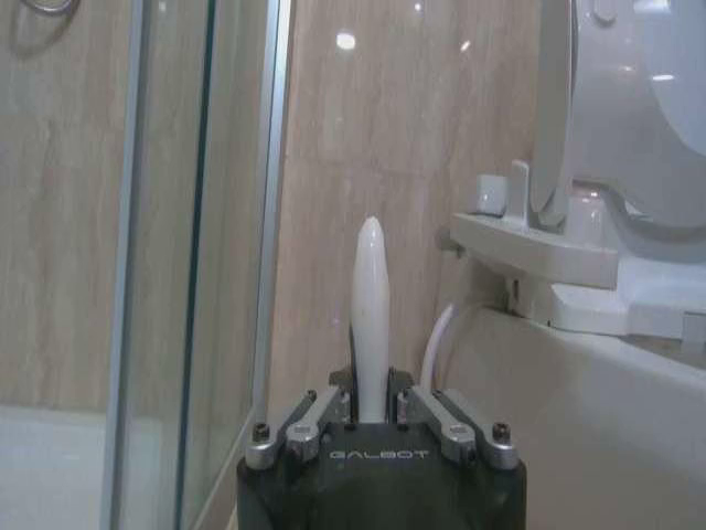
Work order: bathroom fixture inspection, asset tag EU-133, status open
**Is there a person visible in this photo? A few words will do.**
No, nobody is visible.

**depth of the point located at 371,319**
7.4 in

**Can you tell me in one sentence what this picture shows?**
A black robot gripper holds a smooth white rod-like object upright in a bathroom, with glass panels on the left and a white toilet with its lid raised on the right.

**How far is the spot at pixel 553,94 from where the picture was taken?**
18.7 in

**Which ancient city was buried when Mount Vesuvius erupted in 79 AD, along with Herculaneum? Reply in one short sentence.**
The city of Pompeii was buried by the eruption.

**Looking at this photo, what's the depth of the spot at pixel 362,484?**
4.6 in

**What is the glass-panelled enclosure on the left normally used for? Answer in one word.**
Showering

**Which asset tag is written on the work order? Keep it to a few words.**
EU-133

